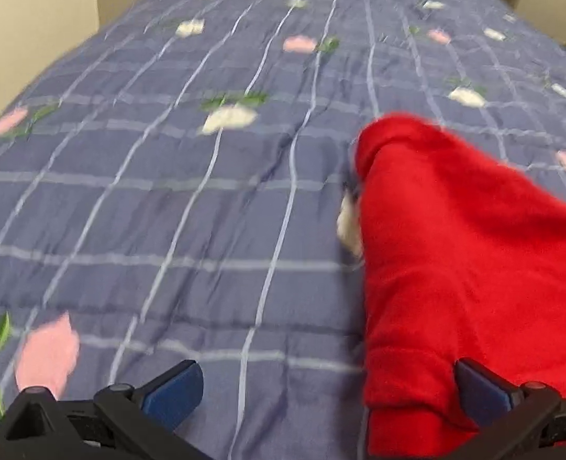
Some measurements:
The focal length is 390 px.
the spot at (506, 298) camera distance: 181 millimetres
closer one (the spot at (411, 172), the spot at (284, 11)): the spot at (411, 172)
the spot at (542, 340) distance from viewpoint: 164 millimetres
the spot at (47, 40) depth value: 1184 millimetres
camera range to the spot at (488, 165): 216 millimetres
